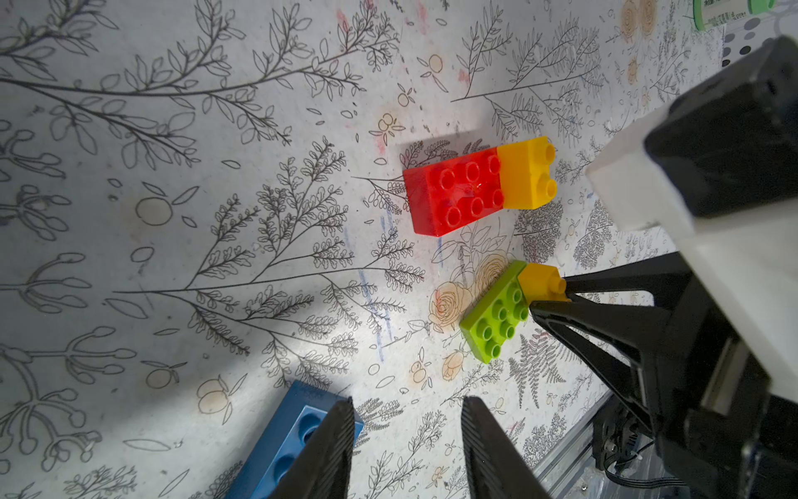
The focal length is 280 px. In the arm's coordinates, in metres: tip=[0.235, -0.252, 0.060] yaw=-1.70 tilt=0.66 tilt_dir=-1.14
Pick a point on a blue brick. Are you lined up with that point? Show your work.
Blue brick: at (306, 404)
Spot straight below the gripper: (347, 349)
Gap right in the picture ≈ -0.025 m
Gap up in the picture ≈ -0.008 m
Picture right, in the arm's axes = (cos(yaw), sin(yaw)) = (cos(-1.70), sin(-1.70)) = (-0.129, -0.992)
Picture up, in the arm's axes = (-sin(yaw), cos(yaw)) = (0.992, -0.129)
Move = gap right · picture right + gap up · picture up = -0.025 · (-0.129, -0.992) + (-0.008) · (0.992, -0.129) = (-0.005, 0.026) m
Goal = tip + move = (0.235, -0.252) + (-0.005, 0.026) = (0.230, -0.226) m
Distance to move = √((-0.005)² + 0.026²) = 0.026 m
Lined up (within 0.02 m)? 0.026 ≥ 0.02, so no
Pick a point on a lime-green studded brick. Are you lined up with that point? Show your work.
Lime-green studded brick: at (500, 310)
Spot straight below the gripper: (347, 349)
Gap right in the picture ≈ 0.095 m
Gap up in the picture ≈ 0.004 m
Picture right, in the arm's axes = (cos(yaw), sin(yaw)) = (cos(-1.70), sin(-1.70)) = (-0.129, -0.992)
Picture up, in the arm's axes = (-sin(yaw), cos(yaw)) = (0.992, -0.129)
Move = gap right · picture right + gap up · picture up = 0.095 · (-0.129, -0.992) + 0.004 · (0.992, -0.129) = (-0.008, -0.095) m
Goal = tip + move = (0.235, -0.252) + (-0.008, -0.095) = (0.227, -0.347) m
Distance to move = √((-0.008)² + (-0.095)²) = 0.095 m
Lined up (within 0.02 m)? 0.095 ≥ 0.02, so no
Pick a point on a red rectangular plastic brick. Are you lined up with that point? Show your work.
Red rectangular plastic brick: at (455, 194)
Spot straight below the gripper: (347, 349)
Gap right in the picture ≈ 0.049 m
Gap up in the picture ≈ 0.070 m
Picture right, in the arm's axes = (cos(yaw), sin(yaw)) = (cos(-1.70), sin(-1.70)) = (-0.129, -0.992)
Picture up, in the arm's axes = (-sin(yaw), cos(yaw)) = (0.992, -0.129)
Move = gap right · picture right + gap up · picture up = 0.049 · (-0.129, -0.992) + 0.070 · (0.992, -0.129) = (0.063, -0.058) m
Goal = tip + move = (0.235, -0.252) + (0.063, -0.058) = (0.298, -0.310) m
Distance to move = √(0.063² + (-0.058)²) = 0.086 m
Lined up (within 0.02 m)? 0.086 ≥ 0.02, so no
